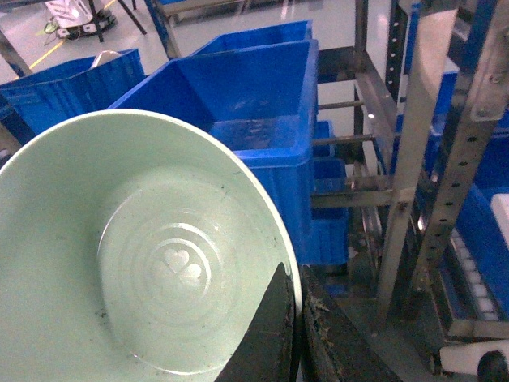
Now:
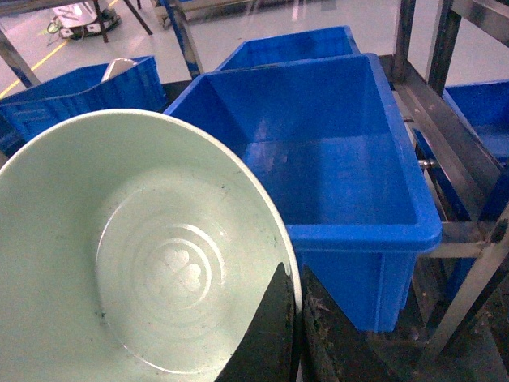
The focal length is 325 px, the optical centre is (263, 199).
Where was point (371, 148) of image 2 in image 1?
hidden
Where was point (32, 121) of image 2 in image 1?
[23, 104]
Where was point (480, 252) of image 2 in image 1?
[391, 200]
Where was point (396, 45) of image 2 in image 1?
[356, 38]
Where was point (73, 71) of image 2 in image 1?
[64, 63]
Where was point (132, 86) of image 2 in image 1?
[116, 75]
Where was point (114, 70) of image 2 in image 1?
[100, 61]
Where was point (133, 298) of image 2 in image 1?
moved
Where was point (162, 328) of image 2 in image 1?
moved
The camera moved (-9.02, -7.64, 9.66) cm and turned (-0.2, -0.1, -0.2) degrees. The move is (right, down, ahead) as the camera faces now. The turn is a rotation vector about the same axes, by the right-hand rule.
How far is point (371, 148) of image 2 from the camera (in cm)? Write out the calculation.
In image 1: hidden, so can't triangulate
Depth by eye ≈ 57.1 cm
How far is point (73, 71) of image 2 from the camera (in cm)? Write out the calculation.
In image 1: (64, 63)
Lens distortion: small
Without the rotation = (64, 63) rotated by (0.2, 0.1, 0.2) degrees = (65, 61)
Disparity in y = 61 − 71 = -10 px
Pixels from centre = 61 − 199 = -138 px
Depth = (focal length × move down − pixels from centre × move ahead) ÷ disparity = (325 × (-7.64) − (-138) × 9.66) ÷ (-10) = (-2483 − (-1333.08)) ÷ (-10) = -1149.92 ÷ (-10) = 115.0 cm
